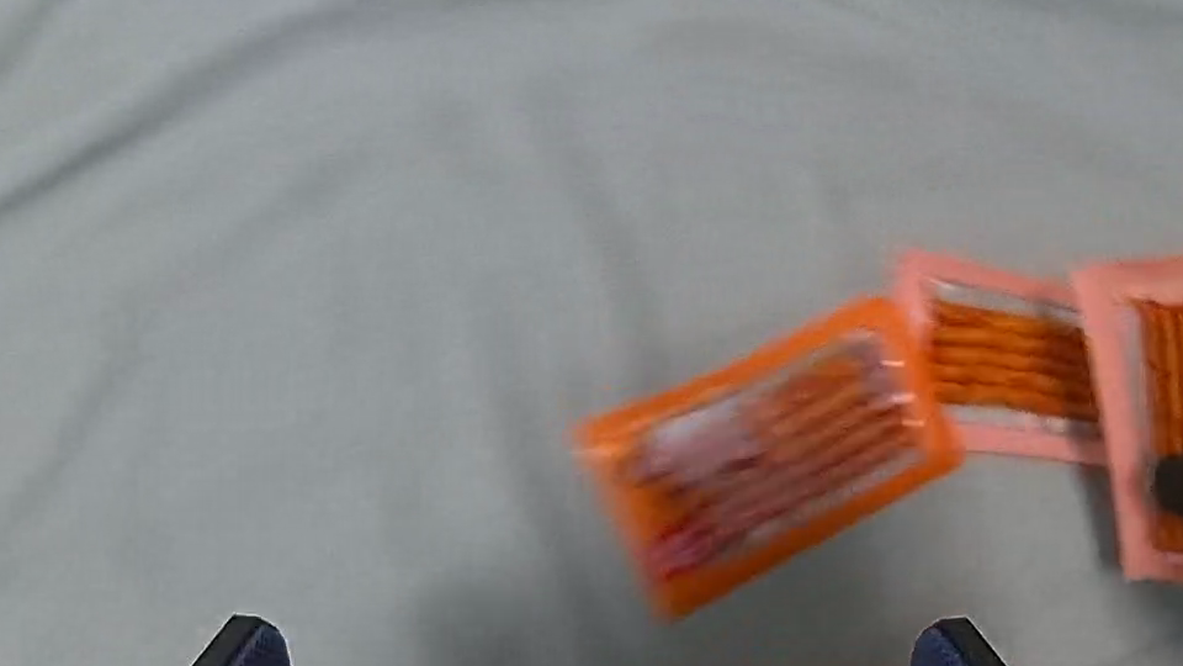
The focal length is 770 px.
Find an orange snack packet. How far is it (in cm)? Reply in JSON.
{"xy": [744, 465], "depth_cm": 21.3}
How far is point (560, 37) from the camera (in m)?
0.214
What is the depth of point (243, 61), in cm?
20.2
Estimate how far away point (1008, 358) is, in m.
0.226
